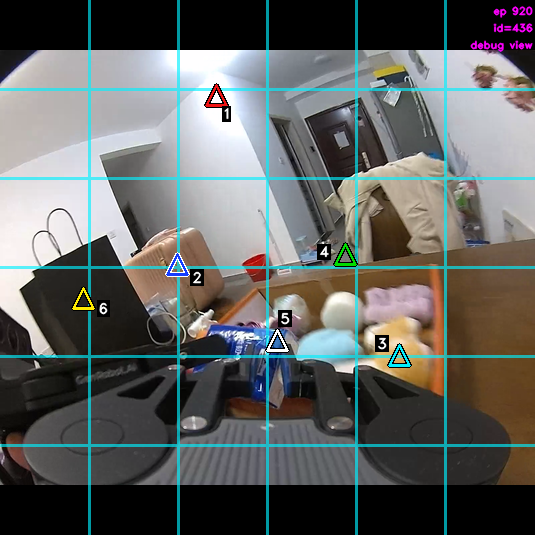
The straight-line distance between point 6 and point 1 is 291.1 cm.
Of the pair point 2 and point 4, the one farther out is point 4.
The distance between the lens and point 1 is 219.4 cm.
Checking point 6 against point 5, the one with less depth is point 5.
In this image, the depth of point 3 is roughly 20.1 cm.
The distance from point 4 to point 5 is 282.0 cm.
